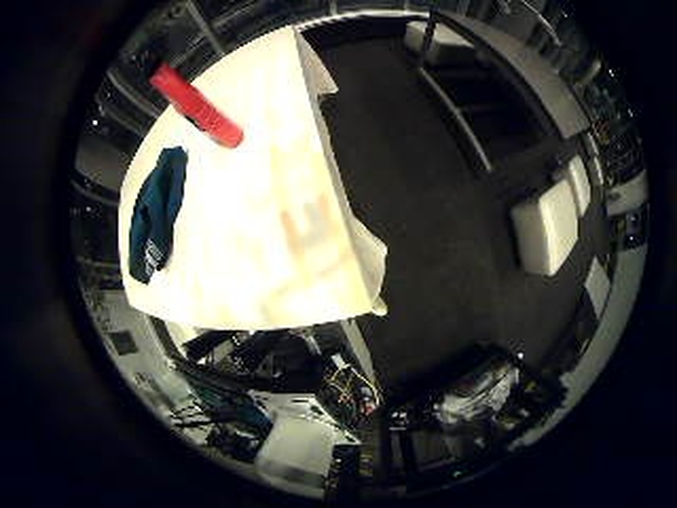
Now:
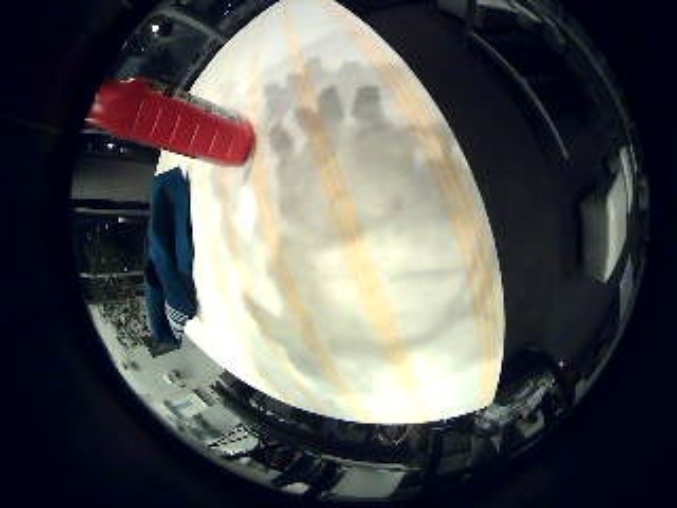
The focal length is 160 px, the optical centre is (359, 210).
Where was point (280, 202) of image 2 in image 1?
[250, 164]
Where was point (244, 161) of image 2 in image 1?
[233, 147]
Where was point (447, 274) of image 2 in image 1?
[307, 185]
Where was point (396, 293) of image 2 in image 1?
[289, 194]
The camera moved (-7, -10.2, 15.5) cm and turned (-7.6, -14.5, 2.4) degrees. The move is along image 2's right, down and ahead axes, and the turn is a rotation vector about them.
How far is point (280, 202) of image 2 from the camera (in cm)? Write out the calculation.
Match in image 1: (250, 164)
Lens distortion: too large to triangulate
Depth by eye: about 11.4 cm
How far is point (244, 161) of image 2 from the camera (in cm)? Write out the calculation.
Match in image 1: (233, 147)
Lens distortion: too large to triangulate
Depth by eye: about 12.6 cm
